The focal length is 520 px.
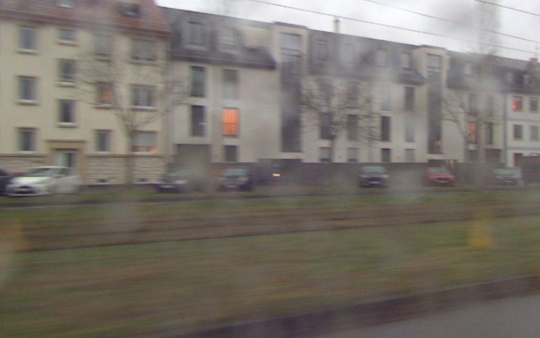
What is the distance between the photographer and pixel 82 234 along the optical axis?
8944 mm

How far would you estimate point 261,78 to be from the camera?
41.4 m

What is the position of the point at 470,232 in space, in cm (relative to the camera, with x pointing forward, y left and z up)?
(923, -363, -110)

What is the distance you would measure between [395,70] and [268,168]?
15.9 m

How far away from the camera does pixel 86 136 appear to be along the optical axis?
1393 inches

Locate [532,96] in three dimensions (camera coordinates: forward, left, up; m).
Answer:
(57.46, -29.93, 7.90)

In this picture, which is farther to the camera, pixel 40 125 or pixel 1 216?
pixel 40 125

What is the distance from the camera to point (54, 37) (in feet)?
112

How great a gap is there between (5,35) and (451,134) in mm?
39463

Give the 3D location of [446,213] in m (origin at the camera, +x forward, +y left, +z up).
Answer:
(12.24, -4.22, -1.03)

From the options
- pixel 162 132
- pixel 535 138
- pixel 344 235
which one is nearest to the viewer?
pixel 344 235

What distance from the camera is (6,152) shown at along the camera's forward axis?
33.2 meters

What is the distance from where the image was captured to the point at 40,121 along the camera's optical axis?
3407 centimetres

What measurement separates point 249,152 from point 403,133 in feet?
54.4

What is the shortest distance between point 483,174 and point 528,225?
3281 mm

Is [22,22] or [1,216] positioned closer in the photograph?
[1,216]

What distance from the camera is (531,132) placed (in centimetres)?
5778

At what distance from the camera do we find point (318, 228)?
971cm

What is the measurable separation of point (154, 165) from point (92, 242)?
1169 inches

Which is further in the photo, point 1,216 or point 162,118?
point 162,118

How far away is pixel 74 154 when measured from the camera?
3535 cm

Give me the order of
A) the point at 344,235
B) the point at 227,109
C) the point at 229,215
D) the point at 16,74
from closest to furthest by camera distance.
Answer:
the point at 344,235 → the point at 229,215 → the point at 16,74 → the point at 227,109

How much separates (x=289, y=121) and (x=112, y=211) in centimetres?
3017
